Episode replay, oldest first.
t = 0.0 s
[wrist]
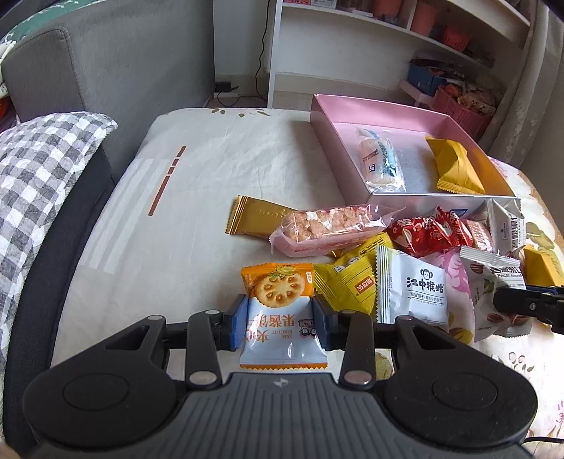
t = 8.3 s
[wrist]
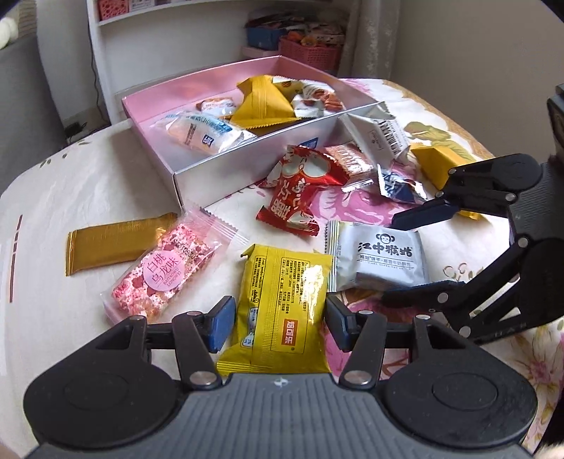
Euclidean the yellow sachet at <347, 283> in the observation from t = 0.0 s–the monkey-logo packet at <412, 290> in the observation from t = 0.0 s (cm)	5.2
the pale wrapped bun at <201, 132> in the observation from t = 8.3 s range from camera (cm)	23.5
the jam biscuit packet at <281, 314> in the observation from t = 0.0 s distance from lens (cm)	15.0
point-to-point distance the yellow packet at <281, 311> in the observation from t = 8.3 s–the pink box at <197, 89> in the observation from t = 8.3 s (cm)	31.5
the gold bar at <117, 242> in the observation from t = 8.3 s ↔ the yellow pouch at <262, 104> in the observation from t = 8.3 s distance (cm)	19.6
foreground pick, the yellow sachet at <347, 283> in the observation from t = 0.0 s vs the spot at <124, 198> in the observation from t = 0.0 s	yellow sachet at <347, 283> in the observation from t = 0.0 s
